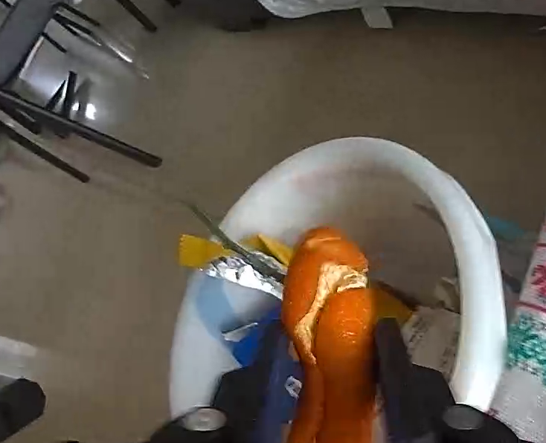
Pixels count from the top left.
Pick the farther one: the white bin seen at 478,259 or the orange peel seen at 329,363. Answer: The white bin.
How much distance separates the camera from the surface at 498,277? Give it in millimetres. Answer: 135 mm.
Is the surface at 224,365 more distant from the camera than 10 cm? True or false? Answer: True.
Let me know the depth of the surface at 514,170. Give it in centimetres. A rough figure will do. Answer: 45 cm.
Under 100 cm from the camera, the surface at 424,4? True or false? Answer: True.
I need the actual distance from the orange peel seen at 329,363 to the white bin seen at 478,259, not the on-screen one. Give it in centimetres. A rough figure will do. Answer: 6 cm.
